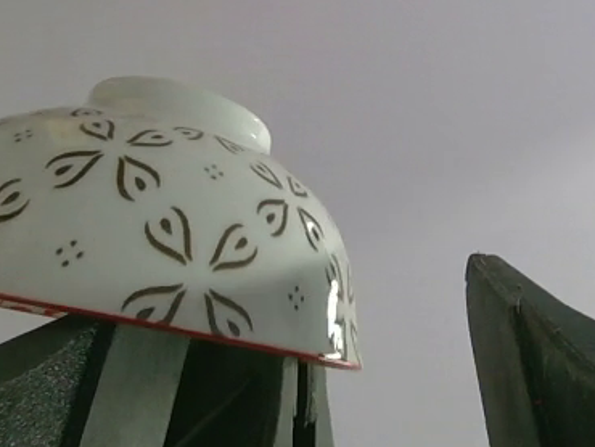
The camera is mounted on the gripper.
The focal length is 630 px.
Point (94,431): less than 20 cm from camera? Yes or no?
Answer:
yes
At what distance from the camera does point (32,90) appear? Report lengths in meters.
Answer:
approx. 0.539 m
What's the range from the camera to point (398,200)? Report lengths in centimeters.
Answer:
approx. 57.9 cm
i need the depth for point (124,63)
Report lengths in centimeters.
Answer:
approx. 54.5 cm
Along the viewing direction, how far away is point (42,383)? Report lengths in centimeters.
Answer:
approx. 8.1 cm
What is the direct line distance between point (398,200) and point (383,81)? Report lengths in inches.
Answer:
approx. 4.4 in
